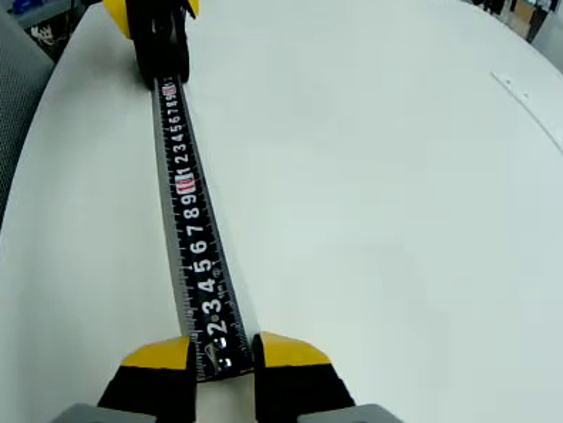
Operator: Give me the depth of the point at 272,42. Roughly is fine.
Robot: approximately 0.29 m
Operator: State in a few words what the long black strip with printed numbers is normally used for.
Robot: Measuring lengths
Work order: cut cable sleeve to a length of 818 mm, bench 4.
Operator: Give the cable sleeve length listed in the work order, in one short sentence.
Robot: The cable sleeve length is 818 mm.
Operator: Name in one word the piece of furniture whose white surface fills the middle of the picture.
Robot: Table
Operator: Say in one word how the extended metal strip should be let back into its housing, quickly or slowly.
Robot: Slowly
Operator: quick check: the point at 243,420 or the point at 258,131 closer to cam?
Robot: the point at 243,420
Operator: Need to know if the point at 432,237 is further from the camera than the point at 250,127. Reply YES or NO.
Robot: NO
Operator: depth of the point seen at 155,30
Roughly is fine.
Robot: approximately 0.19 m
